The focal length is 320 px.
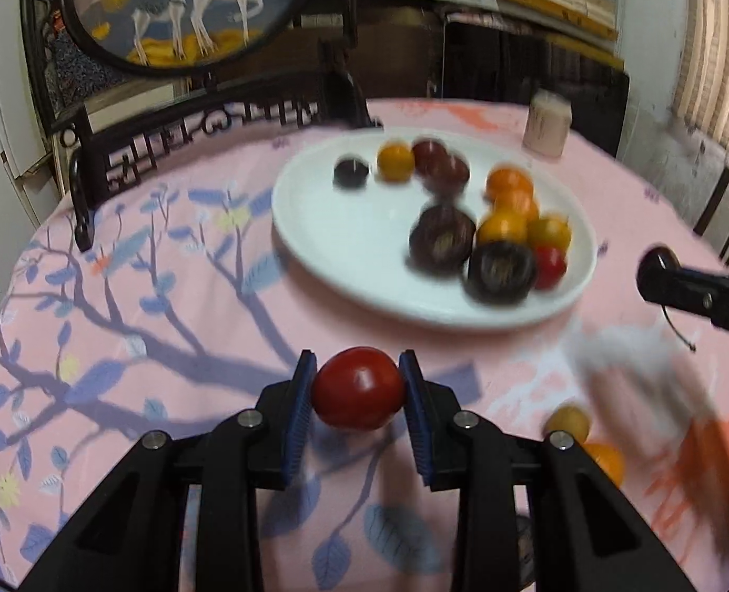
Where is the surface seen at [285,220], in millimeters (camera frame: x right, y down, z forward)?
(-51, -49, 201)

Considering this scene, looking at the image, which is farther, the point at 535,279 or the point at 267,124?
the point at 267,124

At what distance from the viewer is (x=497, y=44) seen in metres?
1.686

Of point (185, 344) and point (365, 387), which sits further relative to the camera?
point (185, 344)

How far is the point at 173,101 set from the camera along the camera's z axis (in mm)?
268

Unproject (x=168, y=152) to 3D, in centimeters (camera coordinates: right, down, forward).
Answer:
(-23.2, -16.6, 30.2)

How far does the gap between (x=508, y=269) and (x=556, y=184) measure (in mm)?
155

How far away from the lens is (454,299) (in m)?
0.195

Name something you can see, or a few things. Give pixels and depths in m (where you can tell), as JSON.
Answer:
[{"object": "red tomato", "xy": [357, 388], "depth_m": 0.099}, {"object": "cloth", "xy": [109, 342], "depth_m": 0.170}, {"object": "plate", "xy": [304, 237]}]

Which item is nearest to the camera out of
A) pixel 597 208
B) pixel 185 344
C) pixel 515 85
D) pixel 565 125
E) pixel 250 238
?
pixel 185 344

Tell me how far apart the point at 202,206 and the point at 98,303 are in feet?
0.431

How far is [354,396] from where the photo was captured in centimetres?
9.8

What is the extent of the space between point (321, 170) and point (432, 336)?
0.179 meters

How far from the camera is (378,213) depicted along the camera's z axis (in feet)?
0.839

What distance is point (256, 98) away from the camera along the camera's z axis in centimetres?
32.4

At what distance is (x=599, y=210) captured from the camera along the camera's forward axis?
11.41 inches

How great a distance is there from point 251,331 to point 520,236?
184 mm

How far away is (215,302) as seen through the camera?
0.641ft
